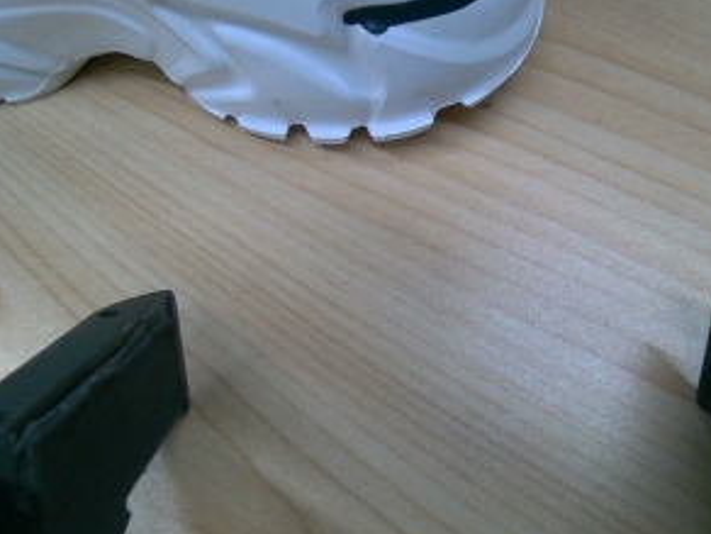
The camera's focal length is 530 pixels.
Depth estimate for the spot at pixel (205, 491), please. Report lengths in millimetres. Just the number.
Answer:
92
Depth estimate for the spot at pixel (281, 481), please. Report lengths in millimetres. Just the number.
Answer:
91
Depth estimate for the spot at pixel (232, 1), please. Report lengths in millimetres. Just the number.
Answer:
99
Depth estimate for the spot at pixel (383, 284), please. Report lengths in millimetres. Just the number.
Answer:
107
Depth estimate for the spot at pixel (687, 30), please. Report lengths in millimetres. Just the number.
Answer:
132
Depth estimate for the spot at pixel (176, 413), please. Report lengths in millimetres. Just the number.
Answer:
93
